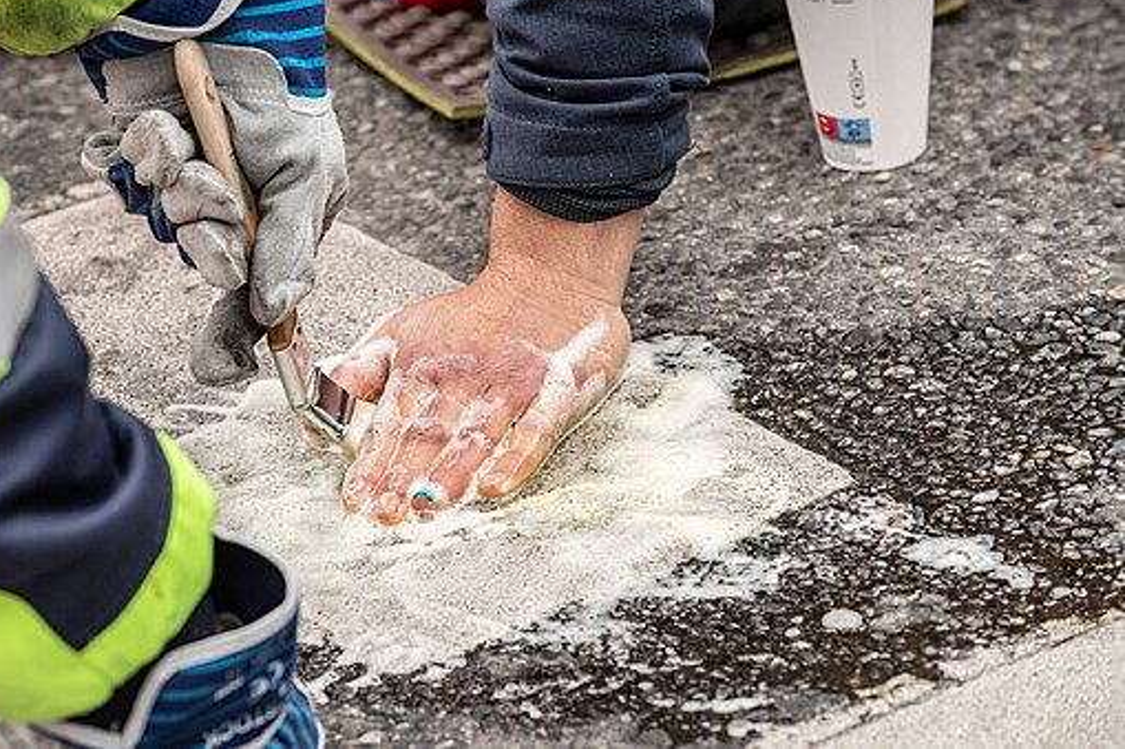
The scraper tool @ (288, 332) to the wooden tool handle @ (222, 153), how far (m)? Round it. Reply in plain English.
Between the scraper tool @ (288, 332) and the wooden tool handle @ (222, 153), the distance is 0.1 m.
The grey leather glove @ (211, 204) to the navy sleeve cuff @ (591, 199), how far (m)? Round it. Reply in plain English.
Between the grey leather glove @ (211, 204) and the navy sleeve cuff @ (591, 199), the distance is 0.3 m.
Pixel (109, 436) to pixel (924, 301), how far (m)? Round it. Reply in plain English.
Between pixel (109, 436) and pixel (924, 301), the distance is 0.6 m.
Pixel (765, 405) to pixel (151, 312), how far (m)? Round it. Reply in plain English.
Between pixel (765, 405) and pixel (151, 312), the distance is 0.4 m.
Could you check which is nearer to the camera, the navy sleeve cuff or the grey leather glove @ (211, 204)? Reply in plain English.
Of the two, the navy sleeve cuff and the grey leather glove @ (211, 204), the one nearest the camera is the grey leather glove.
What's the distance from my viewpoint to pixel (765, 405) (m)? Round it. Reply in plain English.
The image puts pixel (765, 405) at a depth of 1.5 m.
